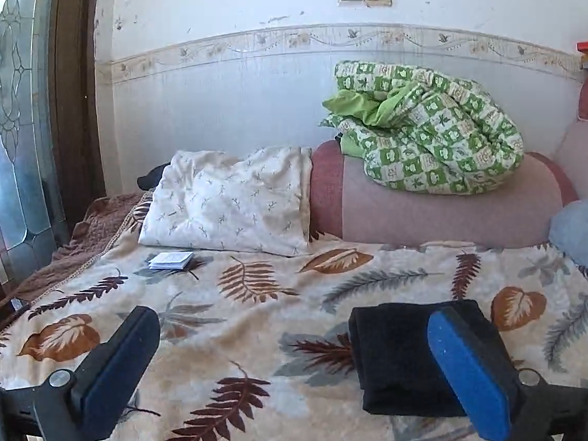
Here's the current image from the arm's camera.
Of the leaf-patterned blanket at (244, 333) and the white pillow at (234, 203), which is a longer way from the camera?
the white pillow

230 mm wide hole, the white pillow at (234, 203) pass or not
no

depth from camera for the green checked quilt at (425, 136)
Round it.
approx. 66 cm

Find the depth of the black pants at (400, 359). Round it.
approx. 30 cm

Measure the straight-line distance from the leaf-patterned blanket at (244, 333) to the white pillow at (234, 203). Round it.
approx. 33 cm

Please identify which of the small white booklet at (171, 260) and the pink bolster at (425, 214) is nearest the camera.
the small white booklet

